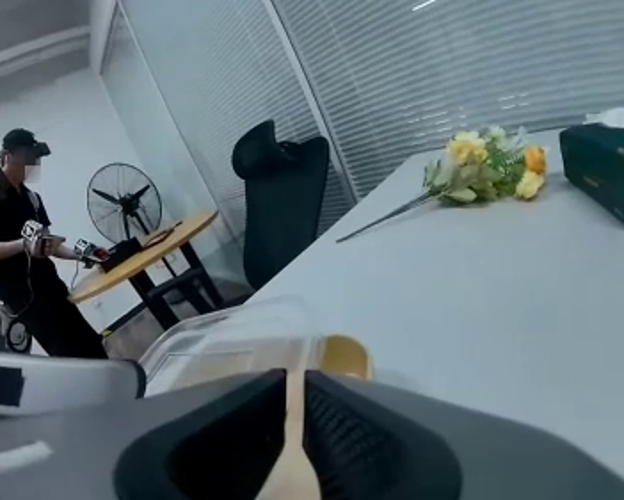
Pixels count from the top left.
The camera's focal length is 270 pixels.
[request] How far is pixel [473, 127] from where the picture was taken in meters?
[reply] 0.62m
[request] What distance is pixel [130, 189] from the camera at in meters?
[reply] 1.97m
[request] Between pixel [274, 82] and pixel [128, 217], what's closest to the camera?
[reply] Pixel [274, 82]
